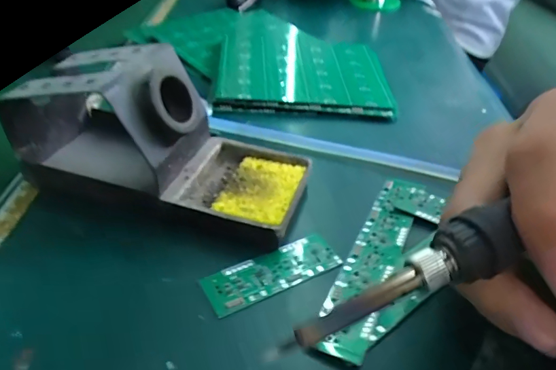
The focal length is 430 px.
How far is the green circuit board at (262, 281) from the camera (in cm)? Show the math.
Endpoints: (208, 300), (330, 248)
Real span ≈ 6.8 cm
Span in the image = √((330 - 208)² + (300 - 248)²) = 133 px
Distance from the camera = focal length × real span / span in the image = 430 × 6.8 / 133 = 22.0 cm
